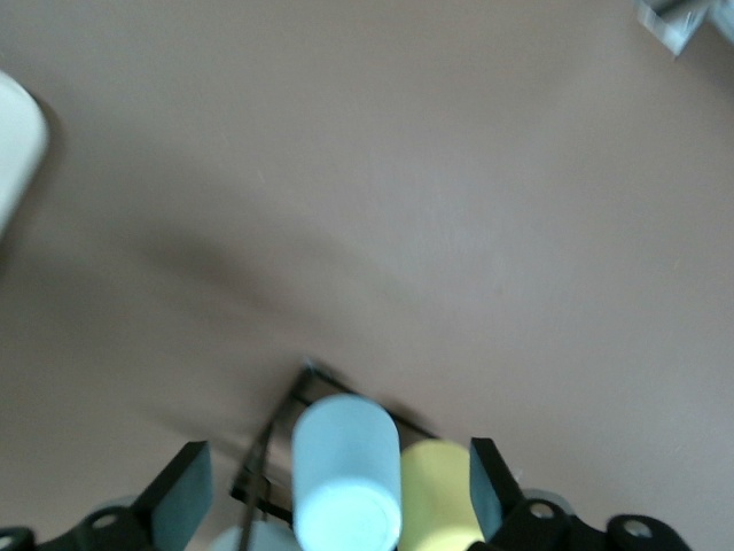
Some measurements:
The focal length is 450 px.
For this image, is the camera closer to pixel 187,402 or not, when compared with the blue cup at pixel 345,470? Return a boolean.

false

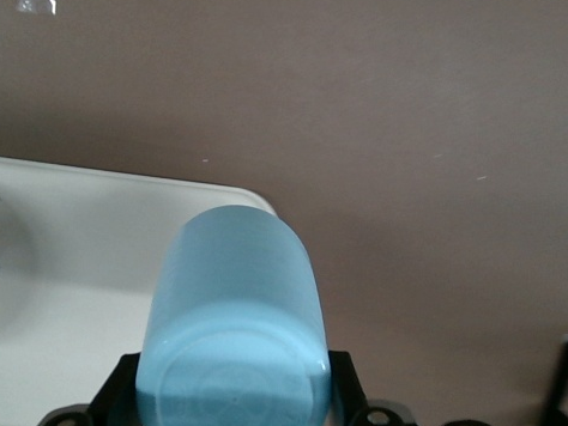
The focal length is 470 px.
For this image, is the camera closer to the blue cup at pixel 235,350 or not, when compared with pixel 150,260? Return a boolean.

true

